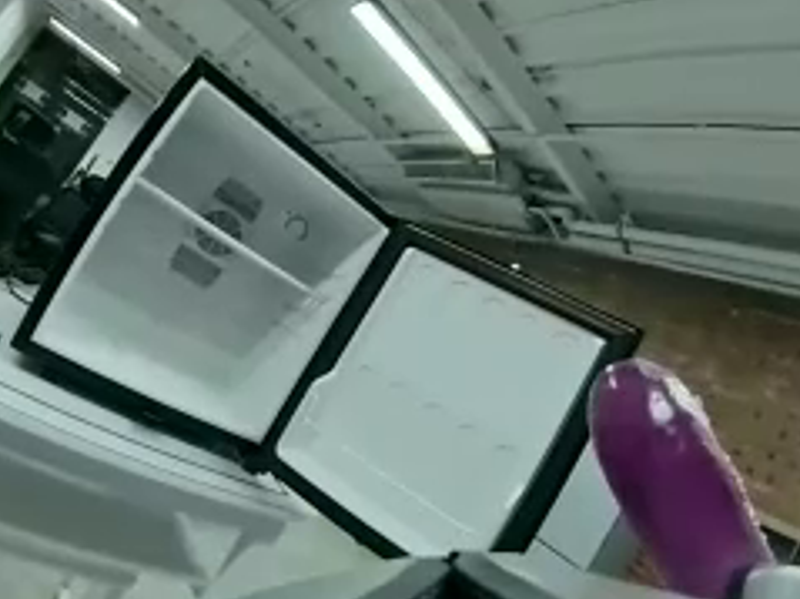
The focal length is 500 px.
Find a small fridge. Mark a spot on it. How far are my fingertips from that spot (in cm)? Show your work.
Where the fingertips would meet: at (476, 545), depth ≈ 11.0 cm
Small fridge: at (242, 302), depth ≈ 92.9 cm
Ahead = object depth - fingertip depth = 92.9 - 11.0 = 81.9 cm
Right of the fingertips ≈ -38.9 cm
Down from the fingertips ≈ -7.5 cm
Straight-line distance = √(ahead² + right² + down²) = √(81.9² + (-38.9)² + (-7.5)²) = 91.0 cm
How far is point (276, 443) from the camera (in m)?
0.75
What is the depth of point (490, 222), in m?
4.30
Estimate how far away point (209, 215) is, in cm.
85.3
